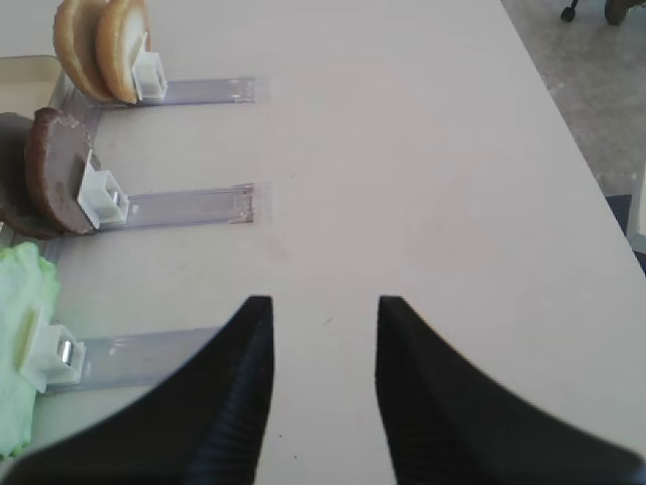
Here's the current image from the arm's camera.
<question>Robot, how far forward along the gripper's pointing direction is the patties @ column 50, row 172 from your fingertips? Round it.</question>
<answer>22 centimetres in the pointing direction.</answer>
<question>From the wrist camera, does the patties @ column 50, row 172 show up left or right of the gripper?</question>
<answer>My answer: left.</answer>
